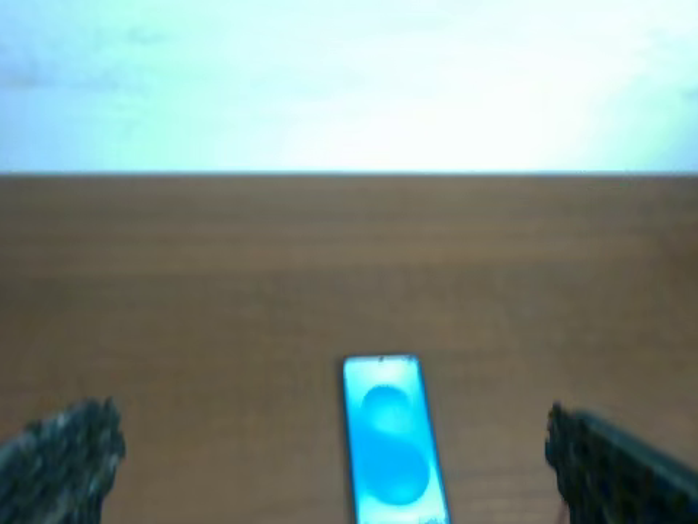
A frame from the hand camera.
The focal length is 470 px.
Must the end effector translate rightward to align with the phone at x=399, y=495?
Answer:
yes
Is the phone beyond where the jaws end up after a 13 cm advance along their pointing direction?
Answer:
yes
As the gripper's camera sees it, which way, up or down, to aim at the phone?
Answer:
down
